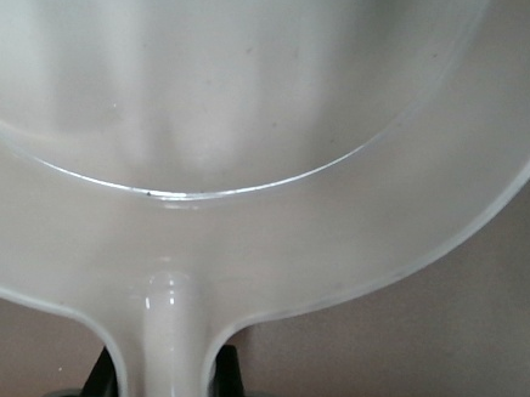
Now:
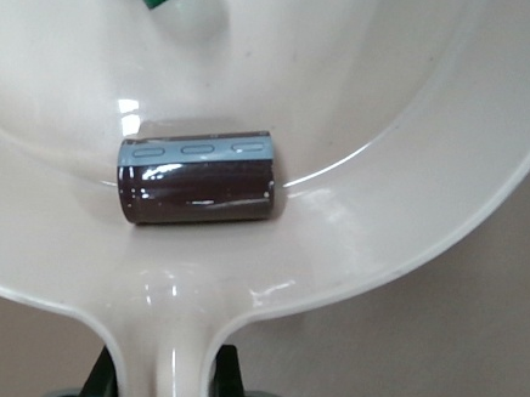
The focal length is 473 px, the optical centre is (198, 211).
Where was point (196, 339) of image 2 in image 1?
moved
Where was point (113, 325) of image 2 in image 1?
moved
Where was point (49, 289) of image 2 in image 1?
moved
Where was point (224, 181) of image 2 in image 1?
moved
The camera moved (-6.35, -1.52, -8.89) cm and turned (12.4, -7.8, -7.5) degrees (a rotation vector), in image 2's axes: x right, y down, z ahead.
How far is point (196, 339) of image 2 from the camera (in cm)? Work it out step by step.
Match in image 1: it moved, so can't triangulate
Depth by eye: about 13.1 cm
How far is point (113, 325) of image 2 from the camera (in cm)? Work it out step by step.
Match in image 1: it moved, so can't triangulate
Depth by eye: about 13.1 cm
